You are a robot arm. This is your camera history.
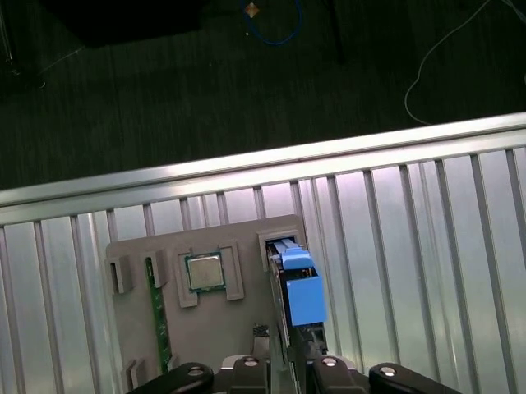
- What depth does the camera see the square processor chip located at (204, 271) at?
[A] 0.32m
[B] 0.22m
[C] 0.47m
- A
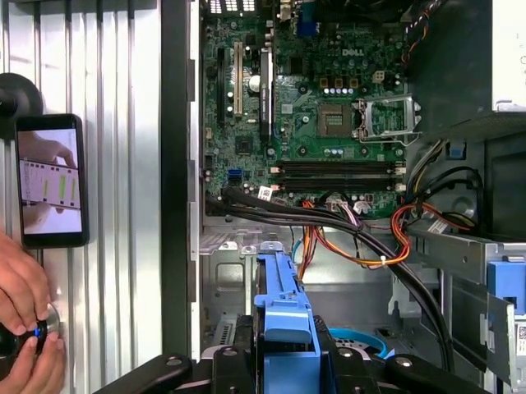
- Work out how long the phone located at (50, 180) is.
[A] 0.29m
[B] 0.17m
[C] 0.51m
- B
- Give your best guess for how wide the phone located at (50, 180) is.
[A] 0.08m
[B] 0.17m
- A
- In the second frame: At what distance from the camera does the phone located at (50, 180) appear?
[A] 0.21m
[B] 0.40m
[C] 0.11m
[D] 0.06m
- B
